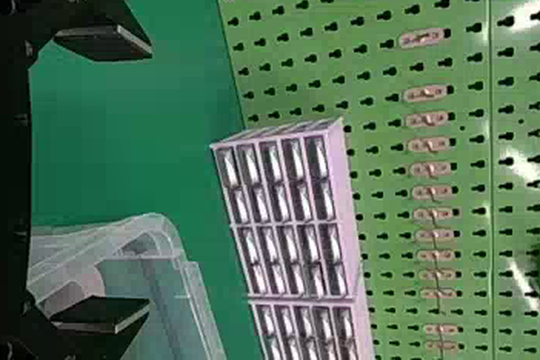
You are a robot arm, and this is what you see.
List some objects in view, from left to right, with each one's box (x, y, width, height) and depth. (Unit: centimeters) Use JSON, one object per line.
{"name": "clear plastic bin", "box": [28, 214, 198, 146], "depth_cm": 31.0}
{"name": "white drawer organizer", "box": [212, 118, 162, 242], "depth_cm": 59.3}

